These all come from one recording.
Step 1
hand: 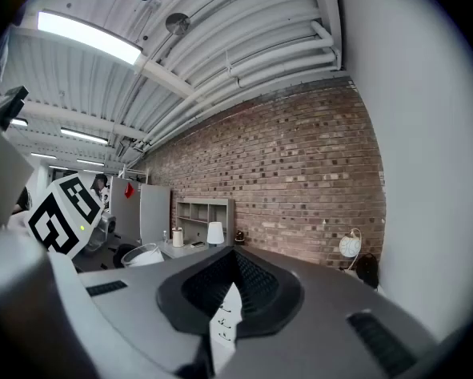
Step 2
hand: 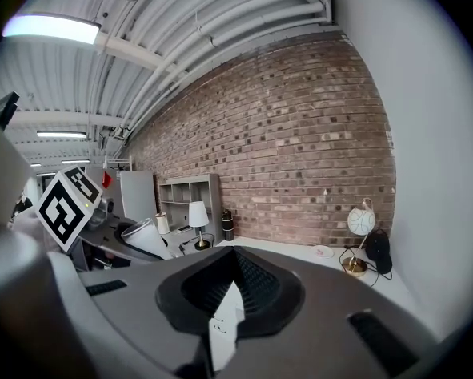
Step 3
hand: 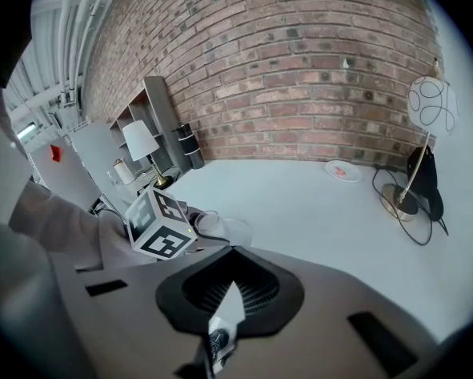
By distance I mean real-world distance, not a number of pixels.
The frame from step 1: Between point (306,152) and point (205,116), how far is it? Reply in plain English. It's about 1.46 meters.
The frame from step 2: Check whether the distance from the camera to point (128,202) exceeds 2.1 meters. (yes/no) no
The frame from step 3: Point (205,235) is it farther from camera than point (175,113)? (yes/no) no
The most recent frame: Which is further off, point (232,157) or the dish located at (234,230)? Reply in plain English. Point (232,157) is the more distant one.
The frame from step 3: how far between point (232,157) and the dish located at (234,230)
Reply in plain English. About 0.46 meters, straight-line.
